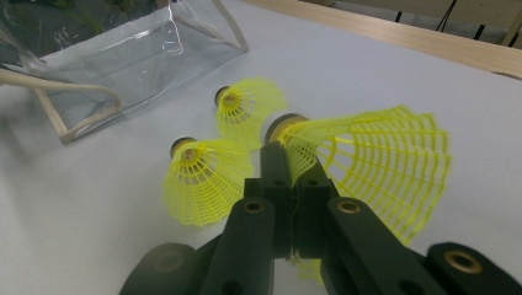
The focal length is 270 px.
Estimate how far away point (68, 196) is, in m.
0.229
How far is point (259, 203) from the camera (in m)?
0.071
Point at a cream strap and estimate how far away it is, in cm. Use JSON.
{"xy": [42, 84], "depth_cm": 21.3}
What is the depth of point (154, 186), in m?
0.225
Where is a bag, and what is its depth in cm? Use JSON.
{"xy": [99, 52], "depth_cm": 41.9}
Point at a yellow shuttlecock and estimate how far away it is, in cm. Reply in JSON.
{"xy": [211, 167], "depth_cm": 22.0}
